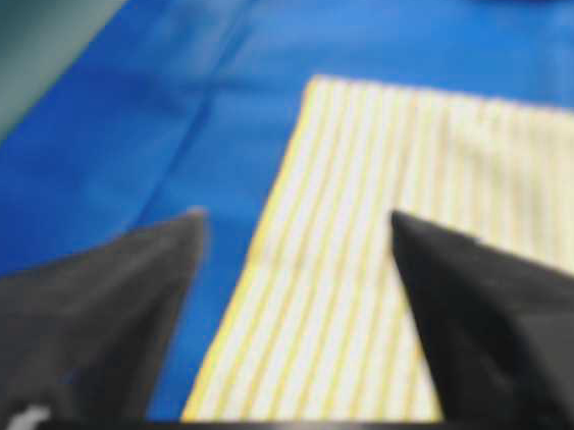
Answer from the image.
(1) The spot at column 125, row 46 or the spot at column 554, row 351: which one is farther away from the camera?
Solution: The spot at column 125, row 46.
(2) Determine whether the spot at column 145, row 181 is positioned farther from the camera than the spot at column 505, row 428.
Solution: yes
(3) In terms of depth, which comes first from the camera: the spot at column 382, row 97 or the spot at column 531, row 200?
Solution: I'd say the spot at column 531, row 200.
